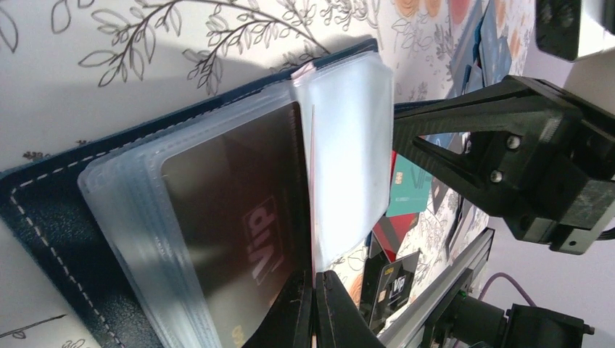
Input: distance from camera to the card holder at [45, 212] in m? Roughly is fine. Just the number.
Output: 0.07
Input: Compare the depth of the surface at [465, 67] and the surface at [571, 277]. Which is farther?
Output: surface at [571, 277]
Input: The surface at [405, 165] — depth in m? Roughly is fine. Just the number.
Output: 0.22
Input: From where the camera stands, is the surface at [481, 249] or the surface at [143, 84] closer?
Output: surface at [143, 84]
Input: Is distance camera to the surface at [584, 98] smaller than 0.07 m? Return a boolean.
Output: False
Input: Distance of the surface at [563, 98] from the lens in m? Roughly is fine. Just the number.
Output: 0.16
